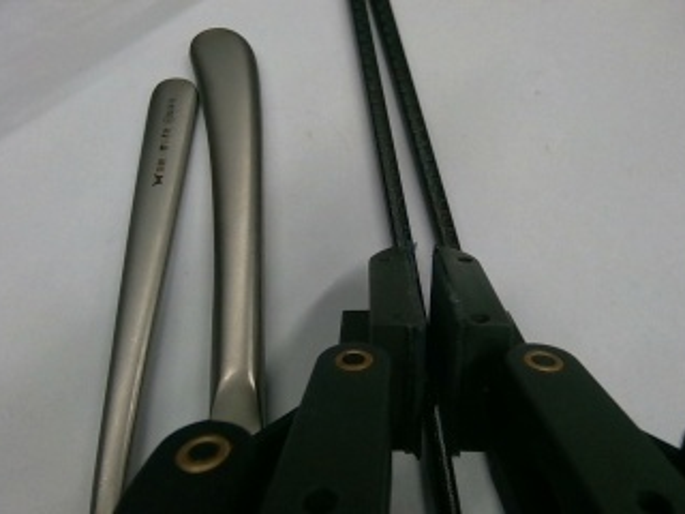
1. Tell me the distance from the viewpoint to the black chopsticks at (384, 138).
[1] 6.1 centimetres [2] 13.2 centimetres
[2] 13.2 centimetres
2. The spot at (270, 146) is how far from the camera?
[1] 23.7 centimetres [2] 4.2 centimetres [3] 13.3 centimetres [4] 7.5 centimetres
[3] 13.3 centimetres
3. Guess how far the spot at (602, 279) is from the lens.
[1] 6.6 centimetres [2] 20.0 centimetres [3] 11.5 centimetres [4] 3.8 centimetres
[3] 11.5 centimetres
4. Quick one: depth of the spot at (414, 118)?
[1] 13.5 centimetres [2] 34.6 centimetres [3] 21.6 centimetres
[1] 13.5 centimetres
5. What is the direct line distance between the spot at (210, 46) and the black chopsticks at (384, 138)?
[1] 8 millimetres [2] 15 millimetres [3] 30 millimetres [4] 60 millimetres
[4] 60 millimetres
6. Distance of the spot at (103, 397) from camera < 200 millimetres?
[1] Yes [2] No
[1] Yes
